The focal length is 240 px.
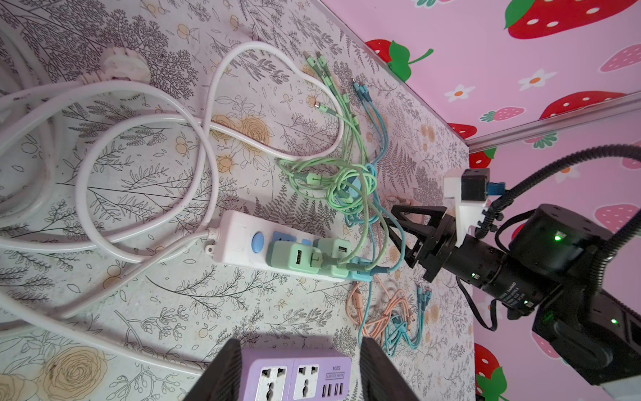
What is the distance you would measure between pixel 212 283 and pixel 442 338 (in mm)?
542

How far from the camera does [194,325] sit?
22.6cm

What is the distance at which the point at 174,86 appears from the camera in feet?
0.78

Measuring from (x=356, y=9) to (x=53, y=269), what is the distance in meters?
0.50

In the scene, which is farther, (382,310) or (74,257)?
(382,310)

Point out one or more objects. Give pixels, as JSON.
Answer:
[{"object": "white cords", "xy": [79, 187]}]

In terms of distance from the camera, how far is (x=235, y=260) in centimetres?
23.3

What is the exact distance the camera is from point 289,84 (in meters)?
0.34

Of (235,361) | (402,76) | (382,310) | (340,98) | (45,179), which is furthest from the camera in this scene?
(402,76)

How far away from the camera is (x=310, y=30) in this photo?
376mm

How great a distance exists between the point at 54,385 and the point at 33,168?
0.501ft

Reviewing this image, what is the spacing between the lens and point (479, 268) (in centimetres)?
30.6

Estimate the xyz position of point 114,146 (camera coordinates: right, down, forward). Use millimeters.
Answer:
(-181, -44, 201)

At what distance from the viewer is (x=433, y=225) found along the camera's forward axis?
0.36m

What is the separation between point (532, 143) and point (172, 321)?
933 millimetres

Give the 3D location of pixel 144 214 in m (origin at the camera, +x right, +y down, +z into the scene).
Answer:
(-0.162, 0.012, 0.209)

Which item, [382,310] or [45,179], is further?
[382,310]

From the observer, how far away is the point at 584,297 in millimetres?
243
